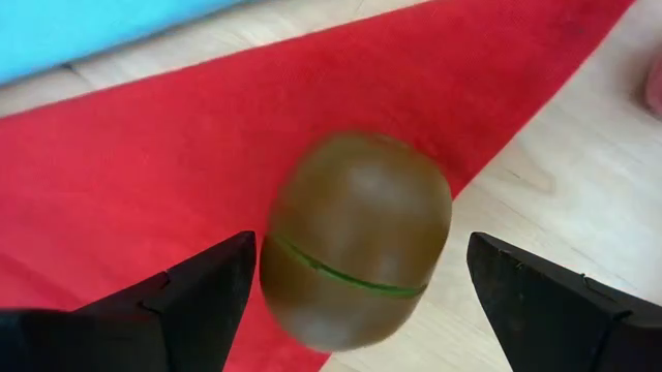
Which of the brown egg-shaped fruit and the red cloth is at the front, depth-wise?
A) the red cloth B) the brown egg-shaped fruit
B
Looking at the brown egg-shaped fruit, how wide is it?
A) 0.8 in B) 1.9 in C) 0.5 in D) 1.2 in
B
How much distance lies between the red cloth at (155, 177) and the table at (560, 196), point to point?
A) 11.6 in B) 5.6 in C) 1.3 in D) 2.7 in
B
